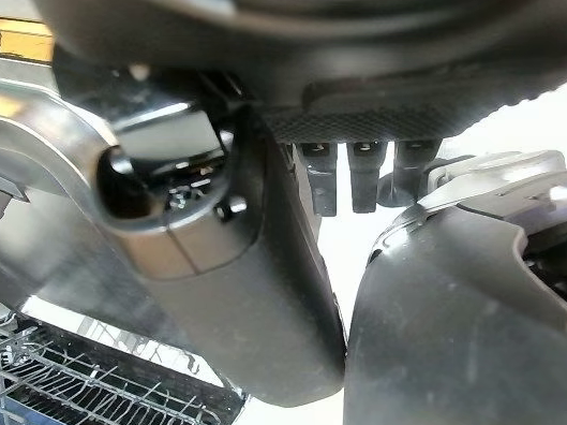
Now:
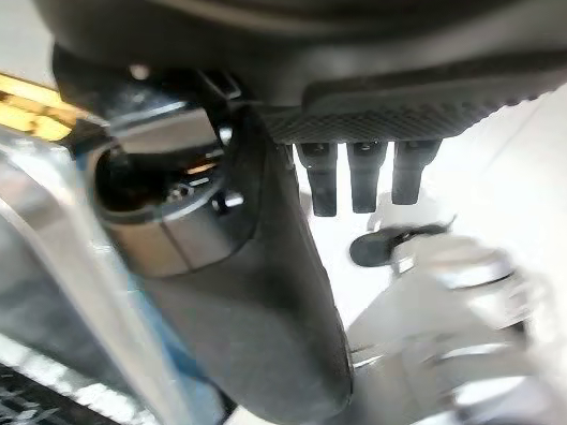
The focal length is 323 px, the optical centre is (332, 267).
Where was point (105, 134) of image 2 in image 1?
hidden
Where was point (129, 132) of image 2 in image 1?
on the gripper
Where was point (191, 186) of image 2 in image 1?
on the gripper
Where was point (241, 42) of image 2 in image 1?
on the gripper
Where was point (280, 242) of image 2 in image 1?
on the gripper
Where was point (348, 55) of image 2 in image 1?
on the gripper
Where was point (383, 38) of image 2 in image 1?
on the gripper
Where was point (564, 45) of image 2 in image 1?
on the gripper
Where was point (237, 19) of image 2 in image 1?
on the gripper
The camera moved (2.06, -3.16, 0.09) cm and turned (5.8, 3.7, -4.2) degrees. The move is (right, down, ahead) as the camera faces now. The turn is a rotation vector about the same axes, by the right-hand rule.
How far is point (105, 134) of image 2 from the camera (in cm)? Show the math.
Match in image 1: hidden, so can't triangulate
Estimated depth ≈ 21.2 cm
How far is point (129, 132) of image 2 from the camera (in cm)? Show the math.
Match in image 1: it moves with the camera, so can't triangulate
Estimated depth ≈ 4.7 cm
